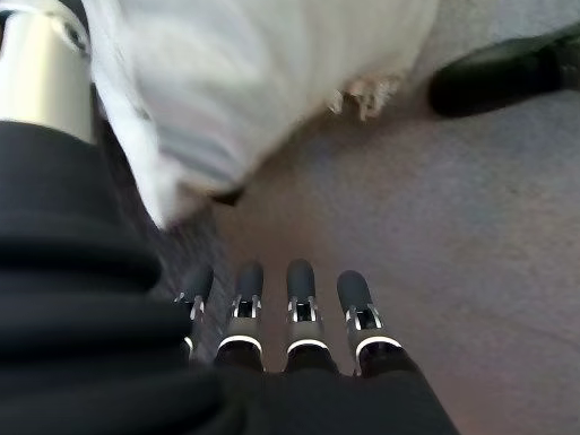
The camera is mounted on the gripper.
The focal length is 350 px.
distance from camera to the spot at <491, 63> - 38.5 centimeters
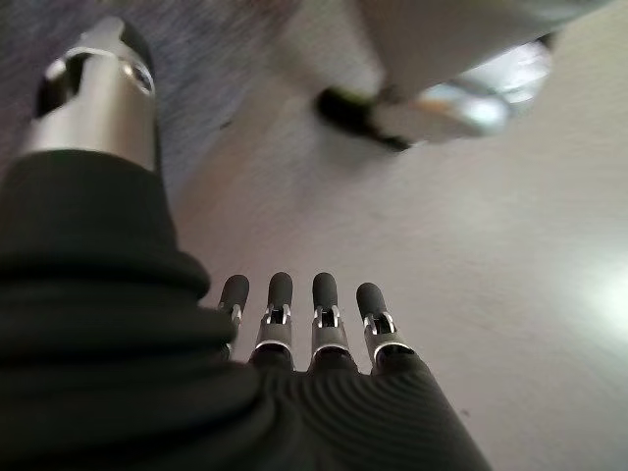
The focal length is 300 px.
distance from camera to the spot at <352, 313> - 66.7 centimeters
